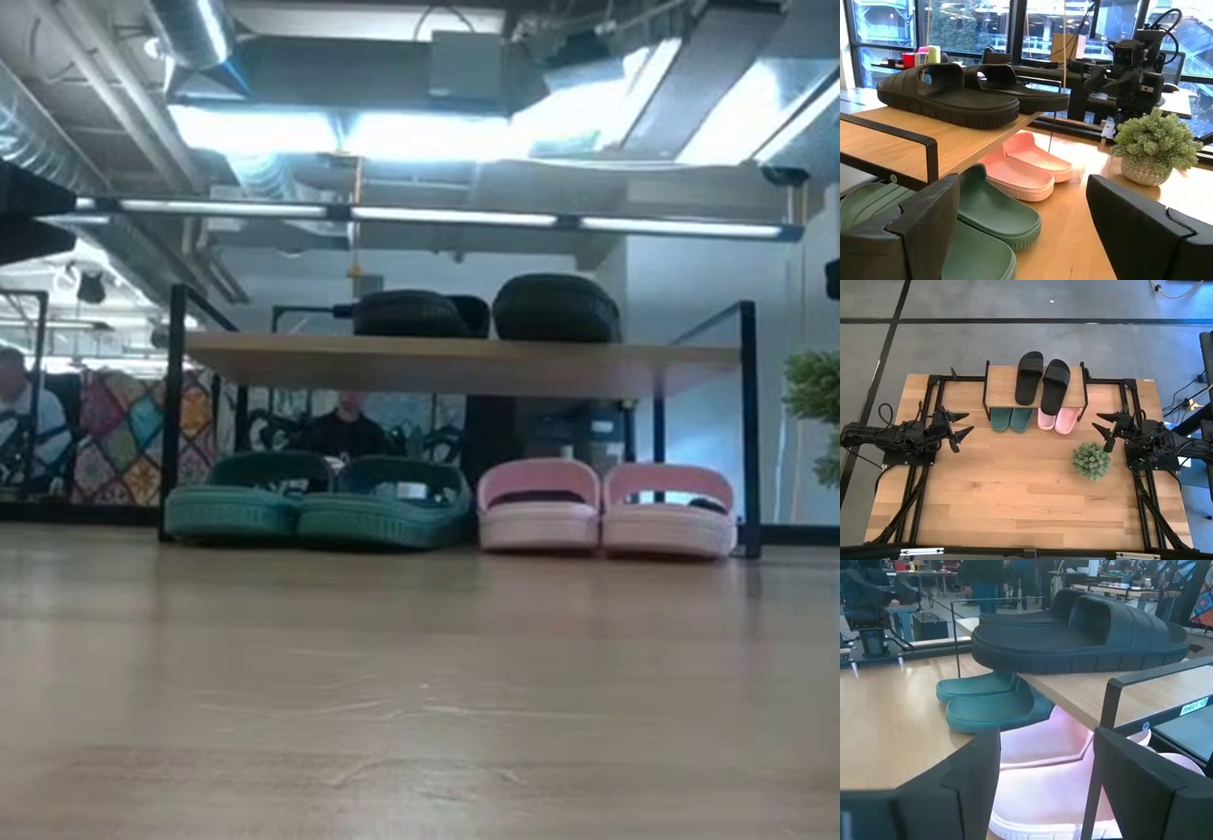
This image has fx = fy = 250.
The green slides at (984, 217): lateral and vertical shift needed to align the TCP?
The offset is 1.4 in to the left and 6.3 in down.

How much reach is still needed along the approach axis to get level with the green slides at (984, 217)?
7.5 in.

